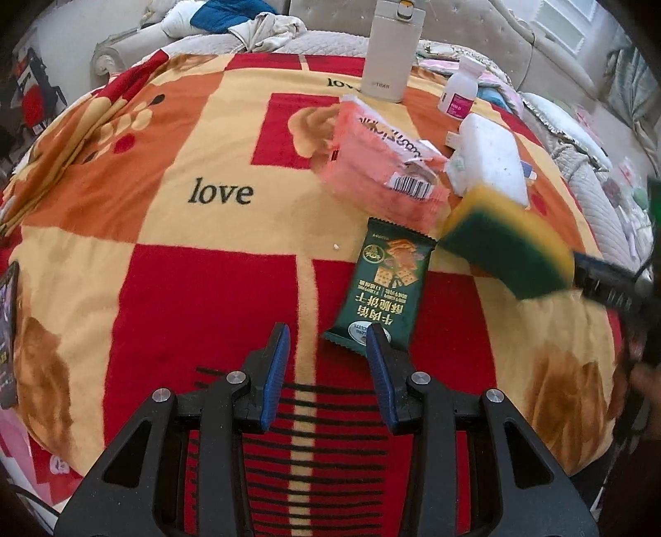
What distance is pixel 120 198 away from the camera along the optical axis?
0.555 feet

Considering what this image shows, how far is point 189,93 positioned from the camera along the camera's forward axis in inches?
9.96

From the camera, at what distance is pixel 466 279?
0.565 ft

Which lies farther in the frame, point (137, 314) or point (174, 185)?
point (174, 185)

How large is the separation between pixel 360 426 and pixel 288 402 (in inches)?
1.65

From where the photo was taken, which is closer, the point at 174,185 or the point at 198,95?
the point at 174,185

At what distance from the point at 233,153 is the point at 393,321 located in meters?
0.20

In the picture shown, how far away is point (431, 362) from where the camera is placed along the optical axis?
14.1cm

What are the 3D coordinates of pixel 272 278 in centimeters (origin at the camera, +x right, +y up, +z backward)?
(-3.4, -0.5, -15.6)

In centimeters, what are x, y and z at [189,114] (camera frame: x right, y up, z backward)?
(-16.3, 18.5, -22.9)

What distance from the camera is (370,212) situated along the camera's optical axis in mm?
188

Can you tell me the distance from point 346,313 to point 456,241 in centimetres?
9.6

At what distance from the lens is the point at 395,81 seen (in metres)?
0.26

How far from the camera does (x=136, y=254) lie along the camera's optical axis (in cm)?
15.1

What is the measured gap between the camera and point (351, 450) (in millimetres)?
113

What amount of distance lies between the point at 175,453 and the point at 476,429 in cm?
9.6

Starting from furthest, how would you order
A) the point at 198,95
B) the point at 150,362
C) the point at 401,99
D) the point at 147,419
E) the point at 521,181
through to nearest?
1. the point at 401,99
2. the point at 198,95
3. the point at 521,181
4. the point at 150,362
5. the point at 147,419
